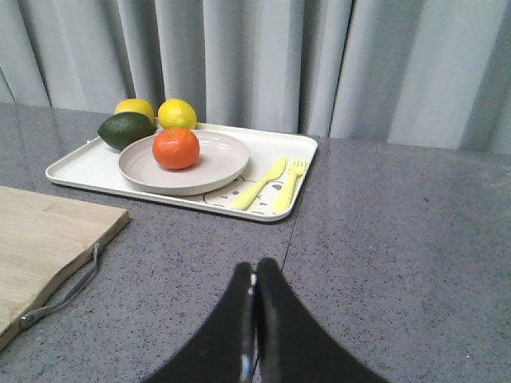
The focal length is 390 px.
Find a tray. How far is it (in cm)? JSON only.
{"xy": [89, 167], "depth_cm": 62.5}
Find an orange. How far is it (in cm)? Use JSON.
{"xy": [176, 149], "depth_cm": 58.1}
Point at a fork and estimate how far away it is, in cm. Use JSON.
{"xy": [299, 163], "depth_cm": 62.8}
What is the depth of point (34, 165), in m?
0.64
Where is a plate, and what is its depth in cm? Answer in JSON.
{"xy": [224, 155], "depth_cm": 66.5}
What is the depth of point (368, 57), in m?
0.67
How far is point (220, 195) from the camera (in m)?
0.55
